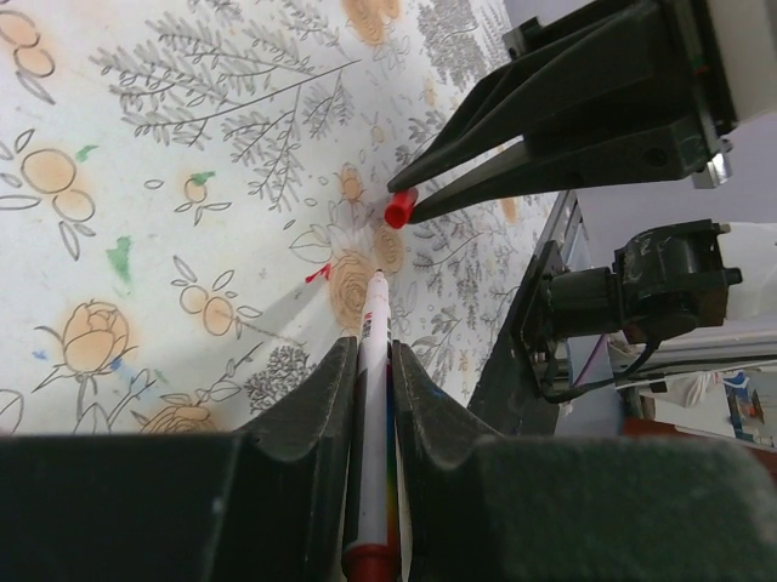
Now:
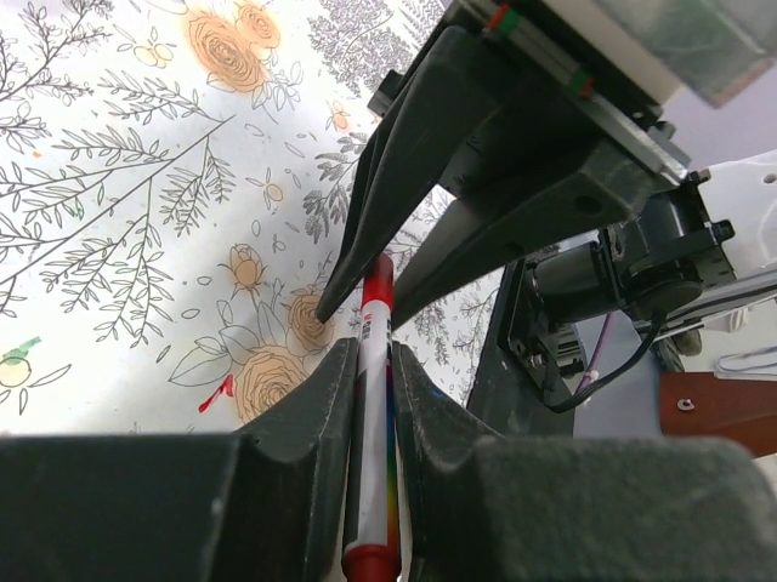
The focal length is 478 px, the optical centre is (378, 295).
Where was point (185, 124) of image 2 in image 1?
[327, 52]
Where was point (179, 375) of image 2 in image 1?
[296, 246]
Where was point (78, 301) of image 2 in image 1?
[241, 156]
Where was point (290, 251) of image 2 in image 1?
[382, 186]
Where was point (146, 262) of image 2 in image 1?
[288, 148]
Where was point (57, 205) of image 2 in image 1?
[239, 77]
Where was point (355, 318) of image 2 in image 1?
[417, 260]
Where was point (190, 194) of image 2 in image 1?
[323, 108]
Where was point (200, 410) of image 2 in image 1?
[306, 281]
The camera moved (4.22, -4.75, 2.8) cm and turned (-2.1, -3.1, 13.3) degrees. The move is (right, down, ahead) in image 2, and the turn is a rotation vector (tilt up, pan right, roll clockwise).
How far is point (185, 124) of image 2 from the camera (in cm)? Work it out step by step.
In image 1: (327, 52)
Lens distortion: small
Without the rotation = (327, 52) rotated by (2.1, 3.1, -13.3) degrees = (295, 47)
Parallax in x = 295 − 185 = 110 px
Pixels from centre = 295 − 378 = -83 px
Depth = (focal length × move right − pixels from centre × move ahead) ÷ parallax = (478 × 4.22 − (-83) × 2.8) ÷ 110 = (2017.16 − (-232.4)) ÷ 110 = 2249.56 ÷ 110 = 20.5 cm
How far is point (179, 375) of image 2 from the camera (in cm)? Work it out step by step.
In image 1: (296, 246)
Lens distortion: small
Without the rotation = (296, 246) rotated by (2.1, 3.1, -13.3) degrees = (311, 246)
Parallax in x = 311 − 179 = 132 px
Pixels from centre = 311 − 378 = -67 px
Depth = (focal length × move right − pixels from centre × move ahead) ÷ parallax = (478 × 4.22 − (-67) × 2.8) ÷ 132 = (2017.16 − (-187.6)) ÷ 132 = 2204.76 ÷ 132 = 16.7 cm
